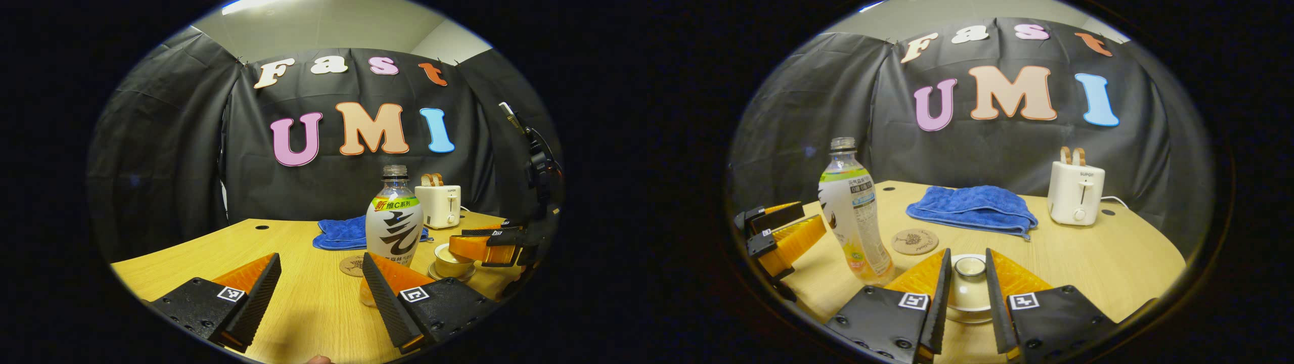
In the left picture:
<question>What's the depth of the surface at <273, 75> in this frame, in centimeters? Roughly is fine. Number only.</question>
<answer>77</answer>
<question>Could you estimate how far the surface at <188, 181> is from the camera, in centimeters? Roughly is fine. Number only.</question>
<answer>62</answer>
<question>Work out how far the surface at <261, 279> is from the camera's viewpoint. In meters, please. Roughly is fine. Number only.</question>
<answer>0.09</answer>
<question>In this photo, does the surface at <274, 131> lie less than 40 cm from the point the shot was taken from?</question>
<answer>nope</answer>
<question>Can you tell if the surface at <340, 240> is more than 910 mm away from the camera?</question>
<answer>nope</answer>
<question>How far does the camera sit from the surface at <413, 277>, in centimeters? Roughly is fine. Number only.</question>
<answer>8</answer>
